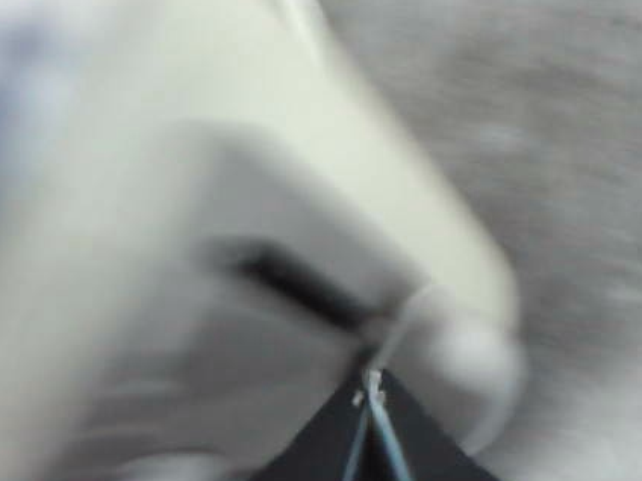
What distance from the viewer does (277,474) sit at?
9.0 centimetres

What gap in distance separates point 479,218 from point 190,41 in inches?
6.66

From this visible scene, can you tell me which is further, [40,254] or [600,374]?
[600,374]

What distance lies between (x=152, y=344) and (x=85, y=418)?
1.4 cm

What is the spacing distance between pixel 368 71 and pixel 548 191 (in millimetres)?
111

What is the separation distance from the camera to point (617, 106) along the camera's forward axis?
0.237 meters

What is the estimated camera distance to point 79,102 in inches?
3.40

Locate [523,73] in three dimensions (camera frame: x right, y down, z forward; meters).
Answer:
(0.079, -0.066, 0.265)

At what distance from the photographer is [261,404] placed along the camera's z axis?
126mm

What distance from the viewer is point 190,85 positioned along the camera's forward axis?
9.8 centimetres

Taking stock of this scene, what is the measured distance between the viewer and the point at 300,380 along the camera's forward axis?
0.431 feet

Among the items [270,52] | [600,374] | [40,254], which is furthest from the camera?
[600,374]

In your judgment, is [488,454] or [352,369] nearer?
[352,369]

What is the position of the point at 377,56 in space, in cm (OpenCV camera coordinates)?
(2.6, -8.4, 31.2)

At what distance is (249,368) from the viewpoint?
0.120m

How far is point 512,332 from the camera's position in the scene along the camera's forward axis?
0.739ft

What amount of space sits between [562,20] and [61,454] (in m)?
0.241

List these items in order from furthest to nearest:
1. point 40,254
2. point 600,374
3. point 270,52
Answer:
point 600,374 → point 270,52 → point 40,254

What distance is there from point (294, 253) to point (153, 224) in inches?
1.11

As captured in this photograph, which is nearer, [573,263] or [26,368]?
[26,368]

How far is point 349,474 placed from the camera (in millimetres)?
92

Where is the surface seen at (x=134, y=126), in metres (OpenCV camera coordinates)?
(-0.024, -0.015, 0.092)

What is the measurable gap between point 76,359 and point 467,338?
0.351ft
